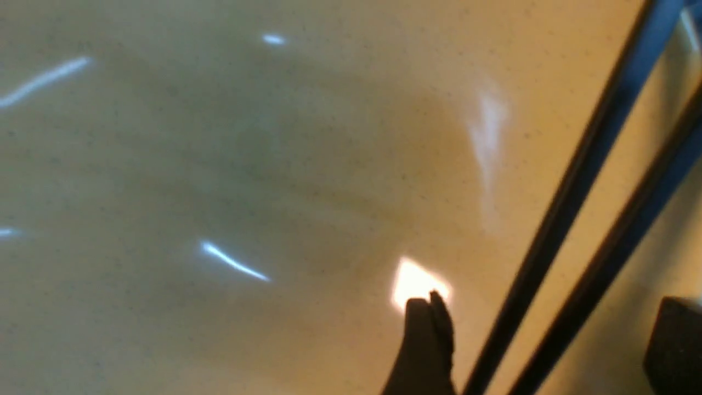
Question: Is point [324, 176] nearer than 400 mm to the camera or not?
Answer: Yes.

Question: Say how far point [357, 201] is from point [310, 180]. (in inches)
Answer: 0.8 in.

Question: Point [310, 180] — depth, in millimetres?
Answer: 184 mm.

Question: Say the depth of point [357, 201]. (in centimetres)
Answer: 18.5 cm.

